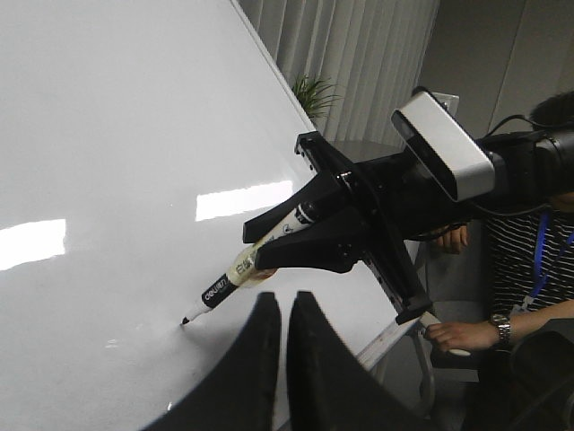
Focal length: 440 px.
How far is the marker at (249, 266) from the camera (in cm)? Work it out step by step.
Actual size: about 2.0 cm
Edges: (238, 254), (257, 274)
Size in pixels = sqrt((257 - 238)^2 + (274 - 254)^2) = 28 px
Distance = focal length * actual size / size in pixels = 440 * 2.0 / 28 = 31.4 cm
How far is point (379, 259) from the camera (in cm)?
30.5
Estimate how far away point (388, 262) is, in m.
0.30
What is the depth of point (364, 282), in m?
0.58
